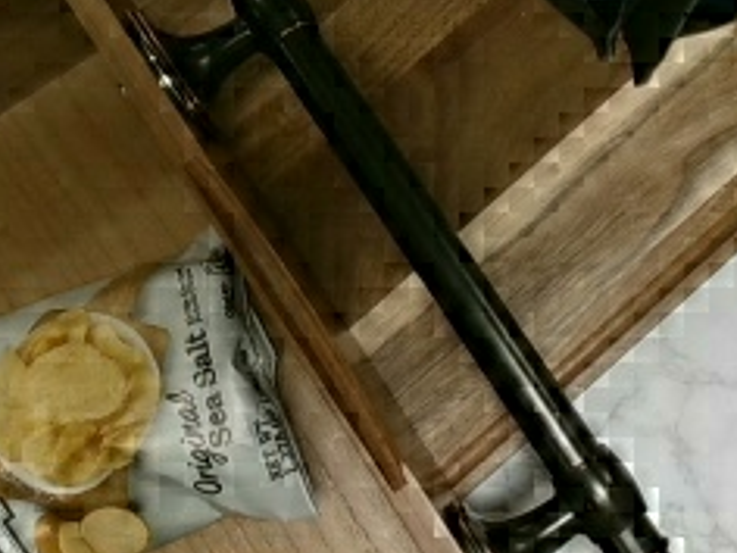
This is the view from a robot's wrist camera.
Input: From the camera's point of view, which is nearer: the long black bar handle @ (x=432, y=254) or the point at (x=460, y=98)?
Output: the long black bar handle @ (x=432, y=254)
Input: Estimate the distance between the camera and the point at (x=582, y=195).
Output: 43.3 centimeters
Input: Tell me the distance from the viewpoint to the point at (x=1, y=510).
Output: 38.8 centimeters
